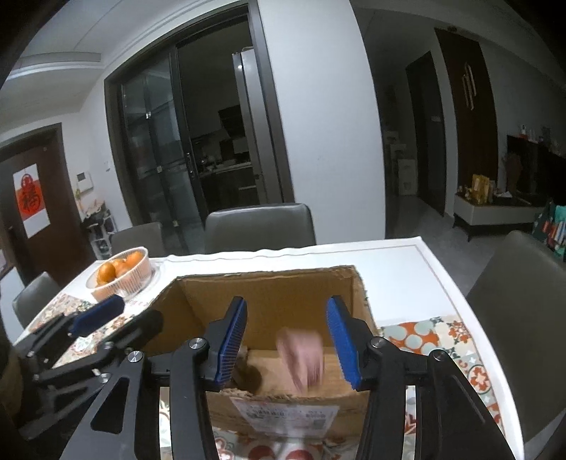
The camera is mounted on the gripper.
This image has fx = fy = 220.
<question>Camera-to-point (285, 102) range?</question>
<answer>1.11 m.</answer>
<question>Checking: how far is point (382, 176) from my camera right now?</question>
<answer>1.22 m.</answer>
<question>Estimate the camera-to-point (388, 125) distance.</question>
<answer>2.93 m.</answer>
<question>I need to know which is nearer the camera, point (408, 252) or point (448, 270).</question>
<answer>Point (408, 252).</answer>
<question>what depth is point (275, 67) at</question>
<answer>1.00 m.</answer>
